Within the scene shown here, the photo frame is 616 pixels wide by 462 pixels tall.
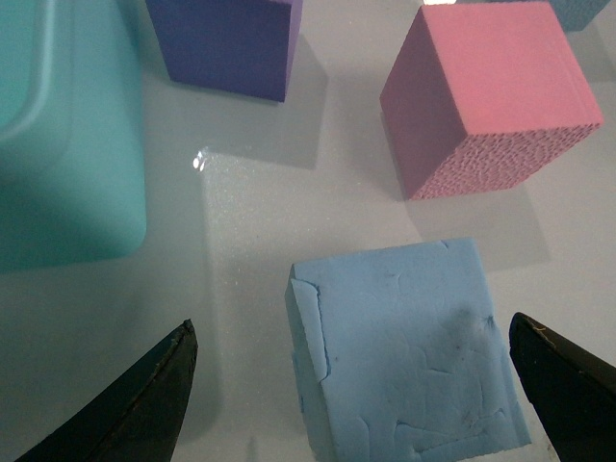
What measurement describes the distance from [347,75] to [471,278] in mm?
150

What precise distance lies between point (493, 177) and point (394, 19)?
0.126 m

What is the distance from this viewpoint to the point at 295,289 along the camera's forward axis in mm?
108

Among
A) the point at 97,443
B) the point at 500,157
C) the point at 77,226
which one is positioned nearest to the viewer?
the point at 97,443

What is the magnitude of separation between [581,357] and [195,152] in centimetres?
17.3

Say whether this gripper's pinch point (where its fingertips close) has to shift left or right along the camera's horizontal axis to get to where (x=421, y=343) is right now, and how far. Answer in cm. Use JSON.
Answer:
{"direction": "right", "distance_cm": 2.2}

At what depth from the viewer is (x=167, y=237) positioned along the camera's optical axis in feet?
0.578

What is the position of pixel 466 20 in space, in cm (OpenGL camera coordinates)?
(6.4, 8.8, -15.4)

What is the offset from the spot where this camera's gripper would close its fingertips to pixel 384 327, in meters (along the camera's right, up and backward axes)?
(0.012, -0.004, -0.004)

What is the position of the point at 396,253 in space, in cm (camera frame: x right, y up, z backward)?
(2.6, -0.5, -11.4)

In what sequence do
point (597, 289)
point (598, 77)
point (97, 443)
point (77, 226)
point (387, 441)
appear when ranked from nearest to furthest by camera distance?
point (97, 443) < point (387, 441) < point (77, 226) < point (597, 289) < point (598, 77)

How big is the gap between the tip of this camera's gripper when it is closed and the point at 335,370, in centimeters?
1.4

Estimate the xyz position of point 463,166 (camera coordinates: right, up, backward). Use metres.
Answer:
(0.065, 0.030, -0.161)

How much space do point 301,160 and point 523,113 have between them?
10.1 cm

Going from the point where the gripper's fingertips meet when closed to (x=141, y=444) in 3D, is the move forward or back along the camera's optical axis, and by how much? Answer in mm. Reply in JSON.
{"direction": "back", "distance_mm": 29}

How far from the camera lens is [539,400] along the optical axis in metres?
0.089

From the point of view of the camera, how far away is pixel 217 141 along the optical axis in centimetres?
19.5

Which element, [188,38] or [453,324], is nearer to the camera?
[453,324]

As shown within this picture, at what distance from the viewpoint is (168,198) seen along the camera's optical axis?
0.182 meters

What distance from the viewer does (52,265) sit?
0.522ft

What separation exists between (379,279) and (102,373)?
0.398 ft

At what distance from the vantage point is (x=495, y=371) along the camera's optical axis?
0.105m

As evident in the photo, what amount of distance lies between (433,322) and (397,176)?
0.355ft

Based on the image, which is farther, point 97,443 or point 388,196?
point 388,196

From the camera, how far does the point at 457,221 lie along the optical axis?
198 millimetres

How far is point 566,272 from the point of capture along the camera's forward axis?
197 millimetres

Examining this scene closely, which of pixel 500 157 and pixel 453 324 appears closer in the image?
pixel 453 324
